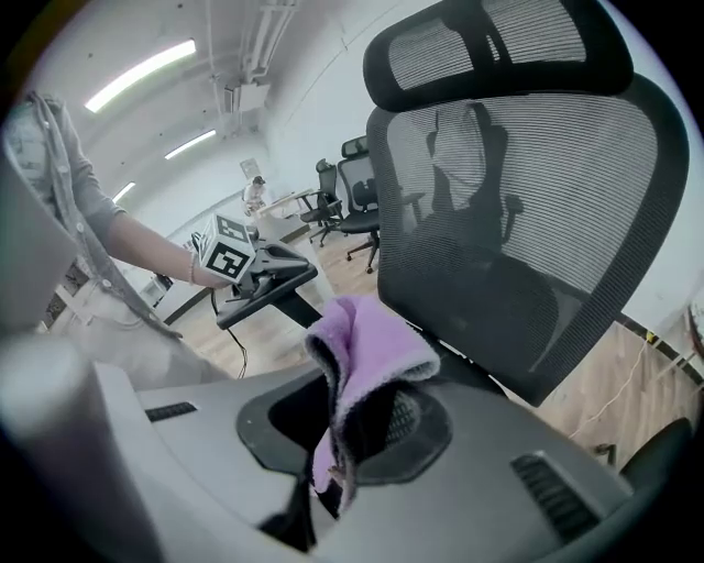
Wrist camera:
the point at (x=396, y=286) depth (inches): 16.0
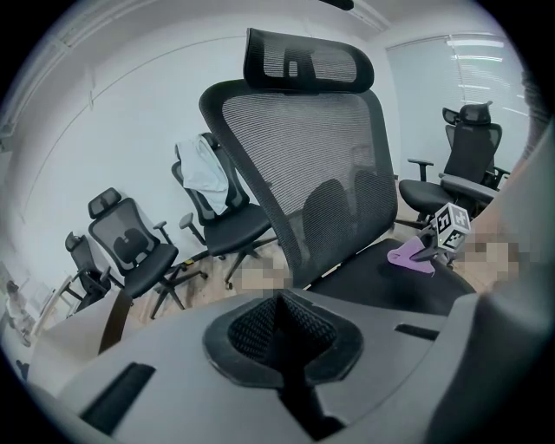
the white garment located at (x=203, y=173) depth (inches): 35.4
